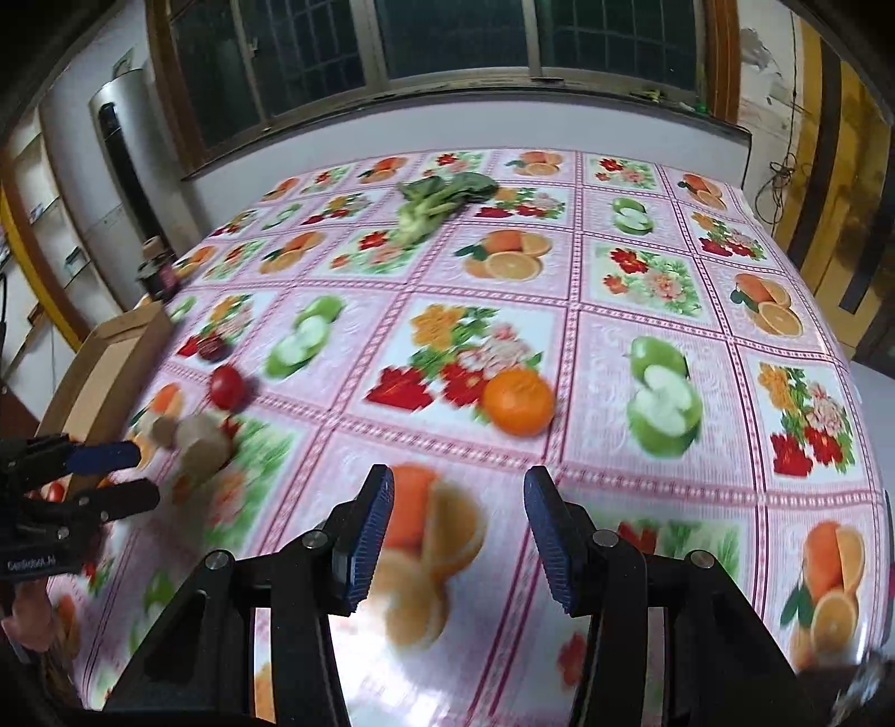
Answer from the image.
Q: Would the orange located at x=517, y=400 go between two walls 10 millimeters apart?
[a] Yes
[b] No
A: [b] No
